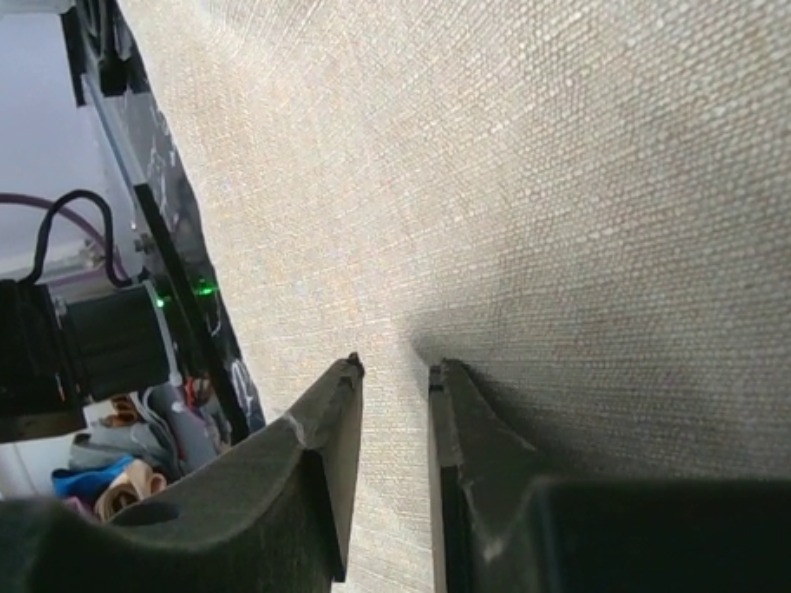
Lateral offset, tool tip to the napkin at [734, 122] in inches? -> right 1.5 inches
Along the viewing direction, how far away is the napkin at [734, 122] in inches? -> roughly 2.9 inches
